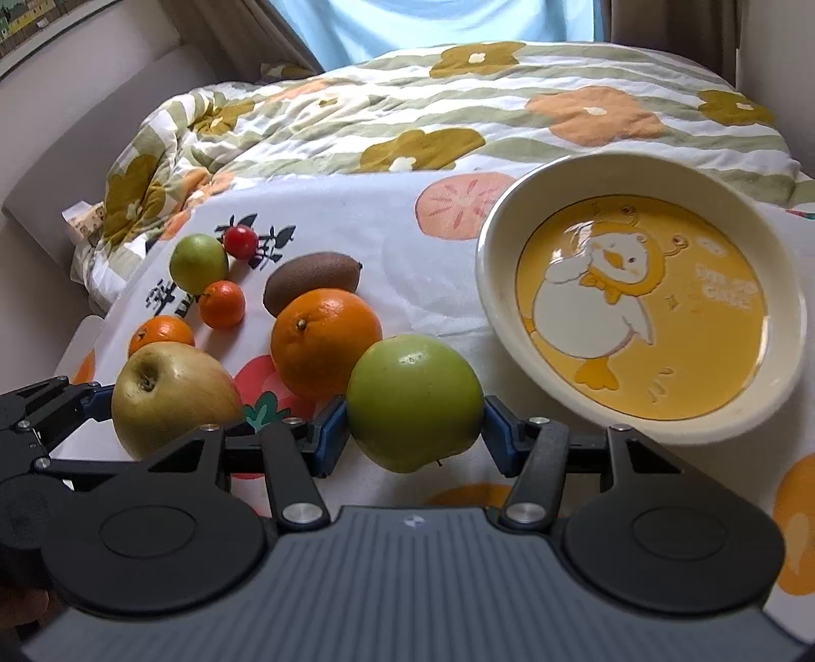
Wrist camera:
Of the two objects, the green apple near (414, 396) and the red fruit near (239, 238), the one with the shorter real length is the red fruit.
Horizontal move in the image needed to bring the cream bowl near (570, 180) to the red fruit near (239, 238): left.
toward the green apple, the camera-relative depth direction for the cream bowl near (570, 180): closer
the on-screen vertical direction for getting the red fruit near (239, 238) to the green apple is down
In image terms, the vertical direction the green apple must move to reach the cream bowl near (570, 180) is up.
the green apple is the destination; in depth from the camera, the red fruit near (239, 238) goes closer
